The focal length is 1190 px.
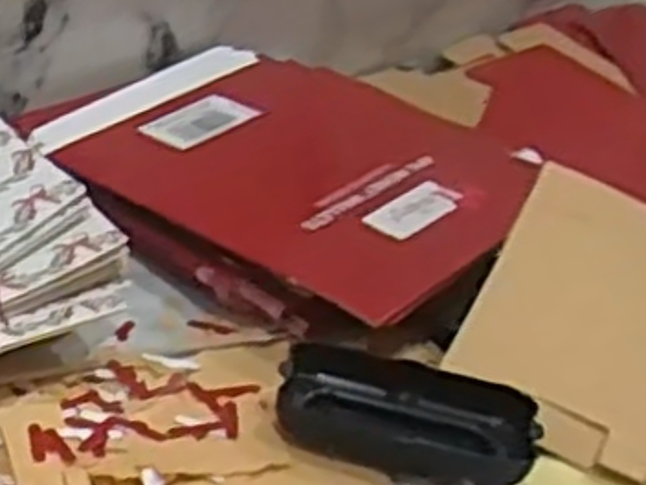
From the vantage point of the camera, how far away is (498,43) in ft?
3.612

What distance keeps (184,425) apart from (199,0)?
0.387 m

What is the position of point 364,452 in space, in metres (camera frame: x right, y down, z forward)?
(0.017, 0.094, 0.552)

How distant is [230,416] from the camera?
1.812 ft

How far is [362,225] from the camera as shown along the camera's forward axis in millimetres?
635

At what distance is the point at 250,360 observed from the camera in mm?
603

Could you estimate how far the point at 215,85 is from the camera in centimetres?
79.1

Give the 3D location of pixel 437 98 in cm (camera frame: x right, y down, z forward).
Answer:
(8.9, -11.8, 102.4)

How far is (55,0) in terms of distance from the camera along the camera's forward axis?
0.736 meters

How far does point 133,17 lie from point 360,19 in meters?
0.236

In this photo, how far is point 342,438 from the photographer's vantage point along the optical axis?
55.4cm

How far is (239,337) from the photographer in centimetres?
61.9

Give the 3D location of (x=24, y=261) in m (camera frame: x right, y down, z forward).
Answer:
(-0.140, 0.009, 0.549)

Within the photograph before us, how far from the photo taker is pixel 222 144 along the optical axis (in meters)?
0.712
